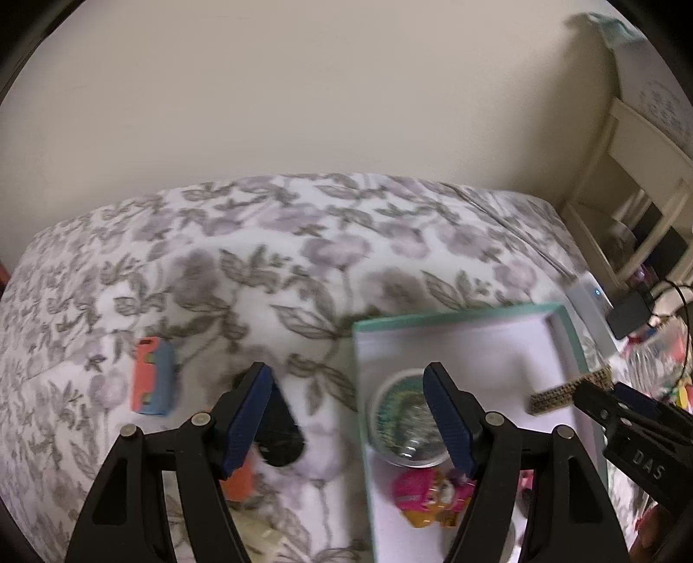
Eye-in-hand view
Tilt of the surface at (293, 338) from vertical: 90 degrees
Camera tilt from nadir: 36 degrees
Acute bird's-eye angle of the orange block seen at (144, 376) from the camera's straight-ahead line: 10 degrees
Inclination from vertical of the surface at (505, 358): 90 degrees
